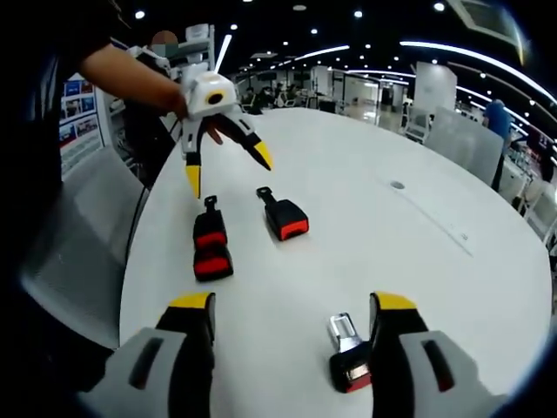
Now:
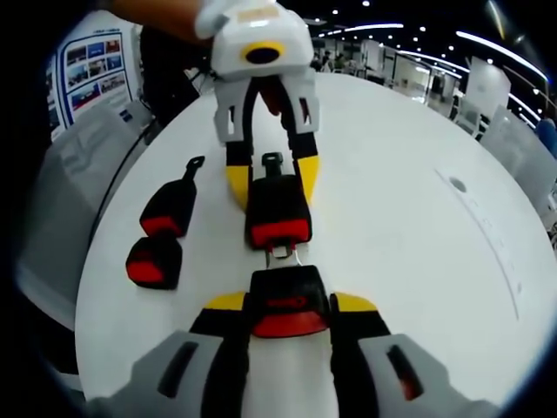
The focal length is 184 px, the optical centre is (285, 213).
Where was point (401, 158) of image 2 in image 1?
[352, 176]
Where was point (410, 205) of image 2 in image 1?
[361, 204]
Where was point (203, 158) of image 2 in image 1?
[215, 196]
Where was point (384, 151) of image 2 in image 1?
[339, 174]
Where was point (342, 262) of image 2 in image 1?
[326, 240]
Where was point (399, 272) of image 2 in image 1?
[360, 239]
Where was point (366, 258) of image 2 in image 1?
[339, 235]
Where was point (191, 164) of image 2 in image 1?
[207, 201]
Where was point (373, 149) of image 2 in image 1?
[331, 174]
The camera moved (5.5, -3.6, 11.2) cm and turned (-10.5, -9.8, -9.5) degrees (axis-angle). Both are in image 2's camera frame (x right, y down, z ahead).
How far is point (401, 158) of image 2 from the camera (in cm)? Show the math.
Match in image 1: (352, 176)
Lens distortion: too large to triangulate
Estimated depth ≈ 25.3 cm
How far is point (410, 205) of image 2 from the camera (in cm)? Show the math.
Match in image 1: (361, 204)
Lens distortion: too large to triangulate
Estimated depth ≈ 18.3 cm
